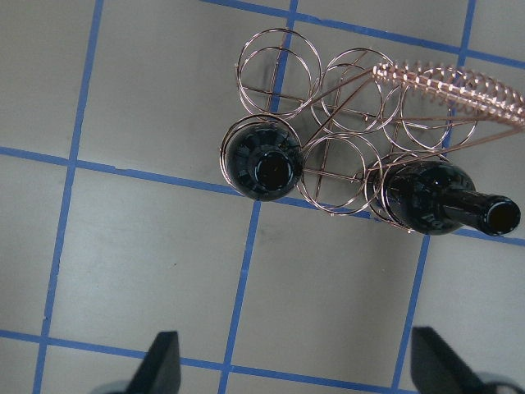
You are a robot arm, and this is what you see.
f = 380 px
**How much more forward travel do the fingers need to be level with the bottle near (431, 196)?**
About 17.8 centimeters.

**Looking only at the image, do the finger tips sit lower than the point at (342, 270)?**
Yes.

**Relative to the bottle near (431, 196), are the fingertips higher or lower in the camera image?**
In the camera image, the fingertips appear lower than the bottle near (431, 196).

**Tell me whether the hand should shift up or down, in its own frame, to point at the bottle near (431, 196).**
It's up.

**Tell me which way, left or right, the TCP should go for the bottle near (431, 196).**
Hmm, right.

